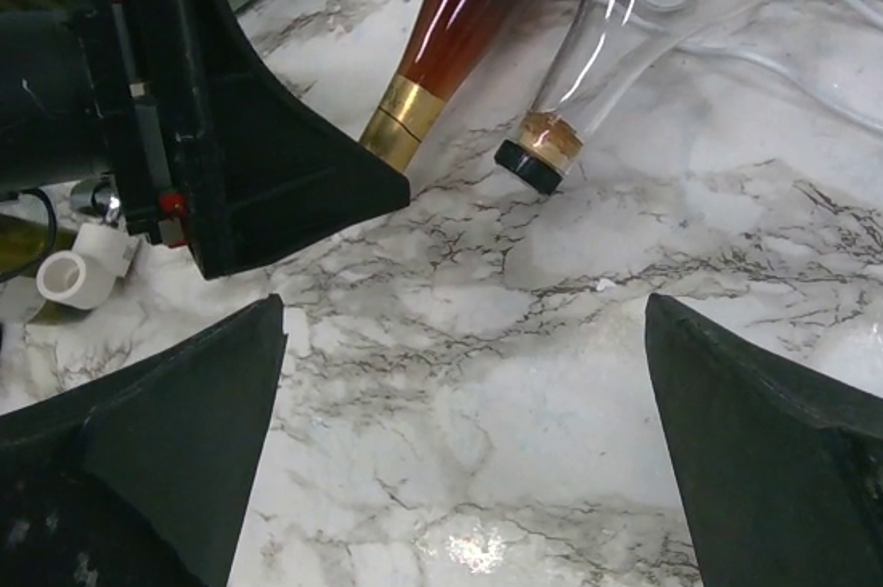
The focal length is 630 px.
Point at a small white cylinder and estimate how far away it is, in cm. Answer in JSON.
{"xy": [69, 278], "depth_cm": 41.9}
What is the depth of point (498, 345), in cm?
30.9
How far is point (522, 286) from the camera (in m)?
0.310
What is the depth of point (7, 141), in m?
0.184
